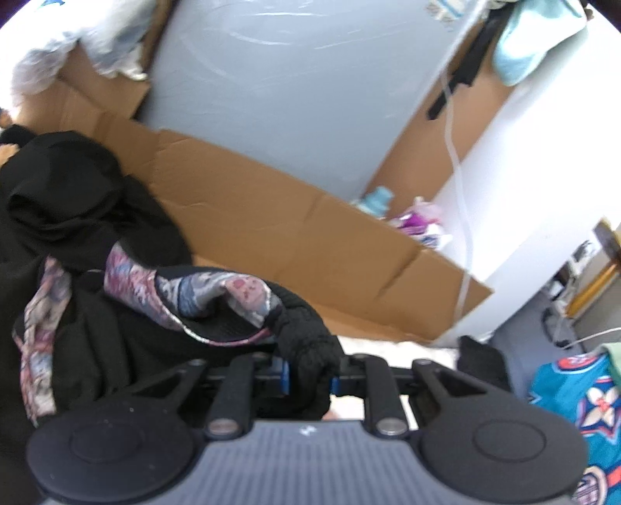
Distance from camera to the spot at pixel (299, 439): does it exceed 5 inches? Answer yes or no. No.
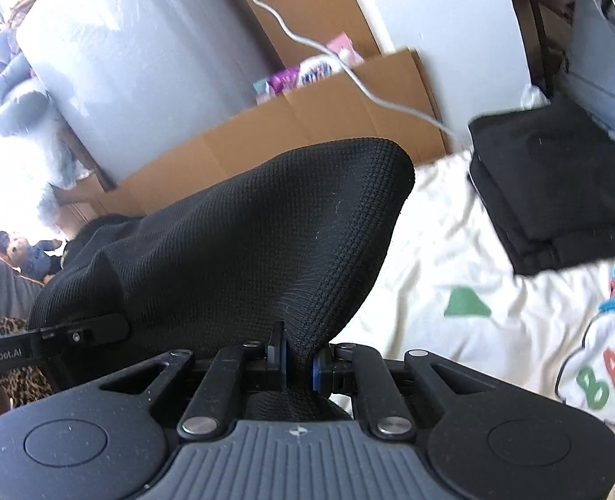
Distance from camera to the spot at pixel (425, 189): does it exceed 31 inches? Answer yes or no. No.
